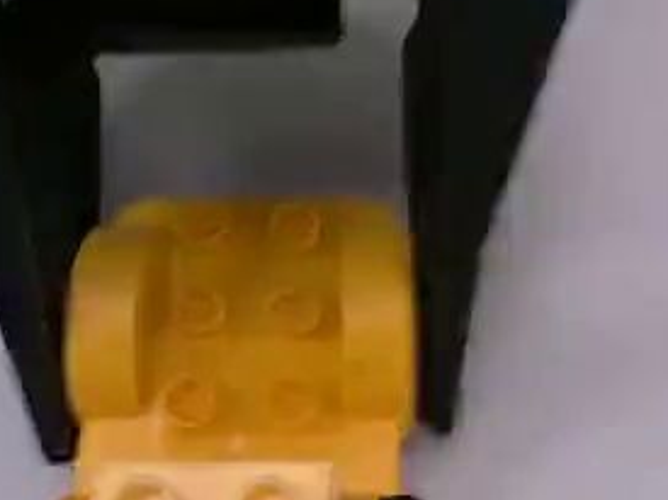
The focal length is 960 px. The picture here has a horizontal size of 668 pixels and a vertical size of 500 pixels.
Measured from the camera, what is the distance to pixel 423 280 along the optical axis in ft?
0.500

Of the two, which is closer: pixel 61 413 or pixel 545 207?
pixel 61 413

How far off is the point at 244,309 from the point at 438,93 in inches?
1.99

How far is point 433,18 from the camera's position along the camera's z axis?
13.9 centimetres

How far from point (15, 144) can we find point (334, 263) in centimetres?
5.4

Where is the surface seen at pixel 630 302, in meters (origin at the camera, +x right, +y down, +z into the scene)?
(0.059, 0.010, 0.187)

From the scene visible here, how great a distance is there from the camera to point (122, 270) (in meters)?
0.156

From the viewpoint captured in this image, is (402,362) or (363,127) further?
(363,127)

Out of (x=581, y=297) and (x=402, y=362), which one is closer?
(x=402, y=362)

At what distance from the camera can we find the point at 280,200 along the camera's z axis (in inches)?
6.66

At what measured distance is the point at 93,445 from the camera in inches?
6.01

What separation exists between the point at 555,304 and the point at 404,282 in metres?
0.046

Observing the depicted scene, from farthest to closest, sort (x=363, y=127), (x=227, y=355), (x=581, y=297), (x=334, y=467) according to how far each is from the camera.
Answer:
1. (x=363, y=127)
2. (x=581, y=297)
3. (x=227, y=355)
4. (x=334, y=467)

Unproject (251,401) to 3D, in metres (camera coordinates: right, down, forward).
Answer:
(-0.013, 0.024, 0.156)

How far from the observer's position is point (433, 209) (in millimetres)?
145

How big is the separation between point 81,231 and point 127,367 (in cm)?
3.3

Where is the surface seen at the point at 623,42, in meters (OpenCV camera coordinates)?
(0.068, -0.049, 0.219)

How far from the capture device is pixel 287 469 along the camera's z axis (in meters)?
0.137

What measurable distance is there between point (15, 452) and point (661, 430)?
4.66 inches

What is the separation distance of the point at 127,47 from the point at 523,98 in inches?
3.16

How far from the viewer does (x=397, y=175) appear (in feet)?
0.667

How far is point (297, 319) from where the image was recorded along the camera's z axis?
16.1 cm

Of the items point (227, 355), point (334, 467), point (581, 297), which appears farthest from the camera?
point (581, 297)
